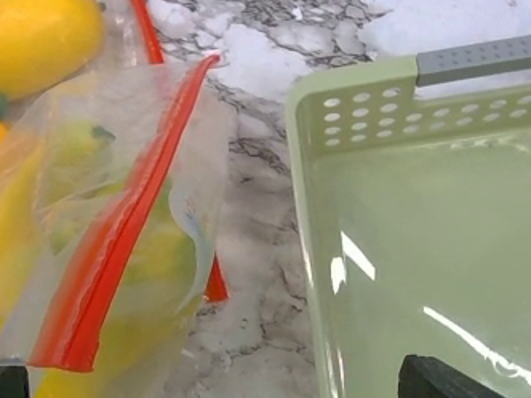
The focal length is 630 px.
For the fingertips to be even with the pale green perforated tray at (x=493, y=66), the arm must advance 186 mm.
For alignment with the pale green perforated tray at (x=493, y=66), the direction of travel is right.
